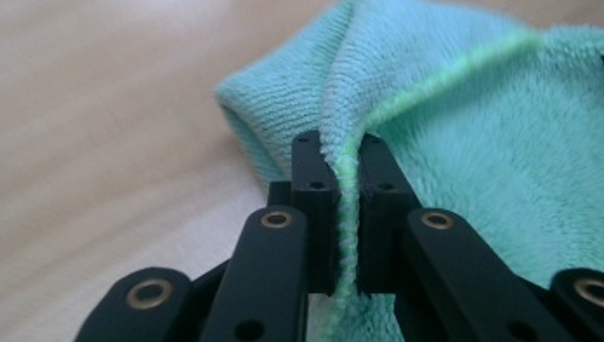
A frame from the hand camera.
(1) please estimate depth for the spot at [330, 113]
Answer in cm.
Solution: 10.7 cm.
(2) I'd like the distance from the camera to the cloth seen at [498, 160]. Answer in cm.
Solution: 13.7 cm.
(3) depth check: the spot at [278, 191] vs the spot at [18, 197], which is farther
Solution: The spot at [18, 197].
